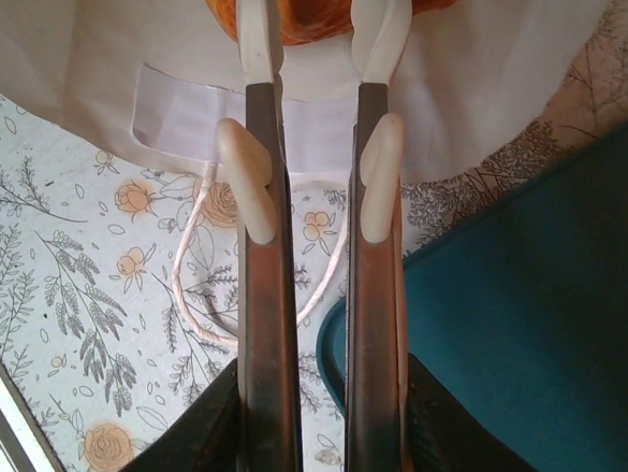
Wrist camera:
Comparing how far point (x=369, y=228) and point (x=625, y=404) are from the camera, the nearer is point (x=369, y=228).
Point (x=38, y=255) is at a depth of 23.5 cm.
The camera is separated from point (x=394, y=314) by 7.7 cm.
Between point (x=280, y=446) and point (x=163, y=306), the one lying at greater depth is point (x=163, y=306).
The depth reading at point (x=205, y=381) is 23.4 cm.
